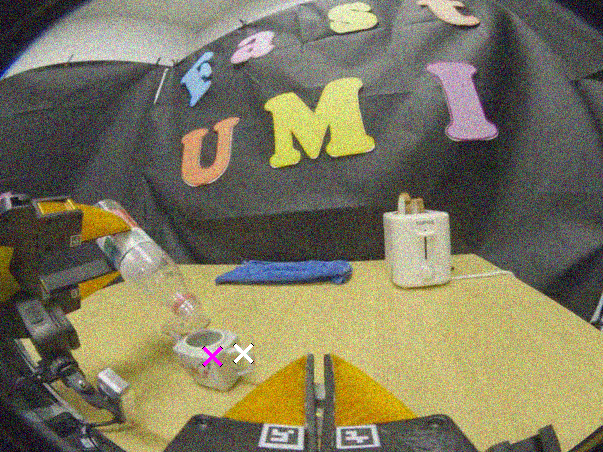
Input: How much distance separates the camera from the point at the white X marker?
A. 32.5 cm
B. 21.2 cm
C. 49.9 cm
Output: B.
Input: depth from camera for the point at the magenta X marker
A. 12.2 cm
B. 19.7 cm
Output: B.
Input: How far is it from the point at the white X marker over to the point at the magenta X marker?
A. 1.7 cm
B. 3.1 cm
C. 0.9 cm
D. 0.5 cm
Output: B.
